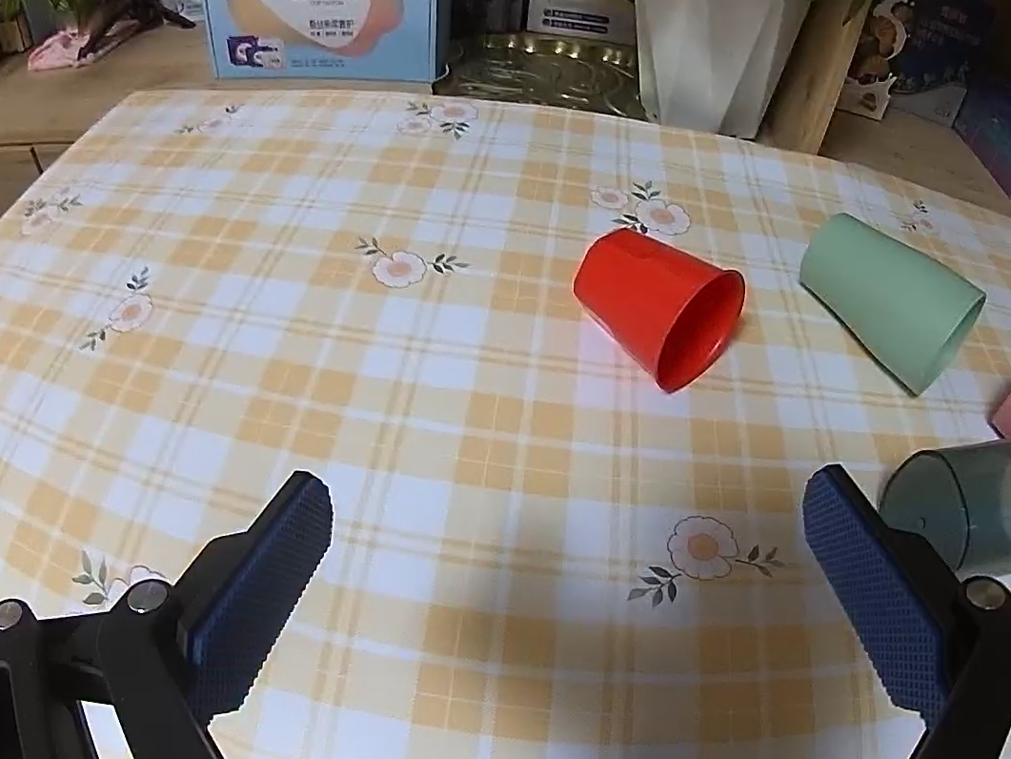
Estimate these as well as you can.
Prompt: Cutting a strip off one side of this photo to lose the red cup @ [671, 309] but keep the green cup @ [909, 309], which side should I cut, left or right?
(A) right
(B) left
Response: B

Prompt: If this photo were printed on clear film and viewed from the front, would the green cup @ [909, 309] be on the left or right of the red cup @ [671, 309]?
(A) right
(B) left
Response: A

